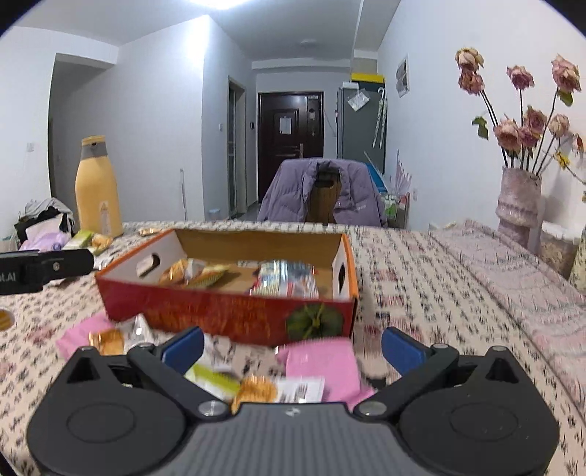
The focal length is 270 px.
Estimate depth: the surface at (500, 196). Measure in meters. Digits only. 0.579
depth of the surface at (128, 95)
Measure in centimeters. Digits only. 236.0
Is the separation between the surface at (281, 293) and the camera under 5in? nope
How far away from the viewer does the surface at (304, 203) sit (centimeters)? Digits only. 127.5
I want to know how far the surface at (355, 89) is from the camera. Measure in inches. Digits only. 101.9
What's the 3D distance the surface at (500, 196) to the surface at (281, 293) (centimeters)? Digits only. 69.0
